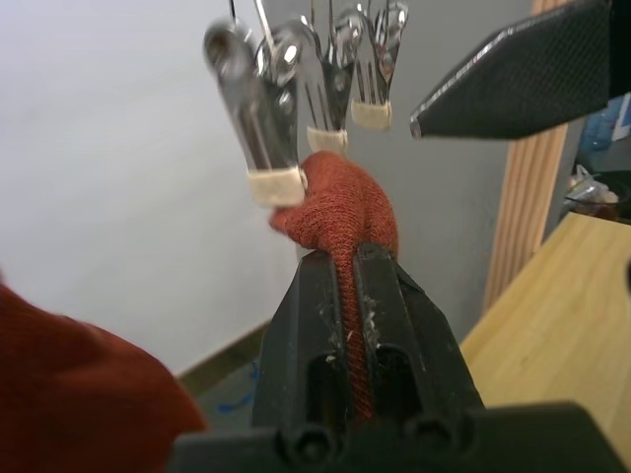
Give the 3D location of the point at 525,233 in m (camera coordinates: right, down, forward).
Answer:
(0.256, -0.006, 0.481)

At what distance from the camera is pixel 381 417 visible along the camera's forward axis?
61mm

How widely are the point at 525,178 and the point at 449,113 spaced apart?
40.9 cm

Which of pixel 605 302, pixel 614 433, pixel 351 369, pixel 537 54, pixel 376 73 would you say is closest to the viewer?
pixel 351 369

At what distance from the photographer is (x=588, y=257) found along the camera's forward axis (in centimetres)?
39.5

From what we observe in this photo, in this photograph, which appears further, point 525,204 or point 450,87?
point 525,204

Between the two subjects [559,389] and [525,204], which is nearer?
[559,389]

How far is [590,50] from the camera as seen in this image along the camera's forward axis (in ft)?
0.313

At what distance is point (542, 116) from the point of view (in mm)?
101

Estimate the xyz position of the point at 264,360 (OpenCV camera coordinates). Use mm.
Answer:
(-10, 21, 68)

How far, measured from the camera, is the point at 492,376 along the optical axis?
0.281 meters

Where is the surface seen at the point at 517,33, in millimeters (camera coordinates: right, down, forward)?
(48, -49, 93)

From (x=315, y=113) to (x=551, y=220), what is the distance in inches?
18.40

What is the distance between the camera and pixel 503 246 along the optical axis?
0.511 m

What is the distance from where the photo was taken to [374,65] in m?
0.130

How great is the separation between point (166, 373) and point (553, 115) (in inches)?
6.39

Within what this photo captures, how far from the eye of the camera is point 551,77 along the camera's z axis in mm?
97

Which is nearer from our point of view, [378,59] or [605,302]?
[378,59]

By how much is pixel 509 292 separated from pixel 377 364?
0.350m

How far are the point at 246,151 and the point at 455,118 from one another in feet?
0.176

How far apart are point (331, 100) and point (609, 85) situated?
0.259ft

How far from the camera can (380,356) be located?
6.4 cm

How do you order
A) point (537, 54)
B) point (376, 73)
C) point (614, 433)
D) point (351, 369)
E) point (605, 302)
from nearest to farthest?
point (351, 369), point (537, 54), point (376, 73), point (614, 433), point (605, 302)
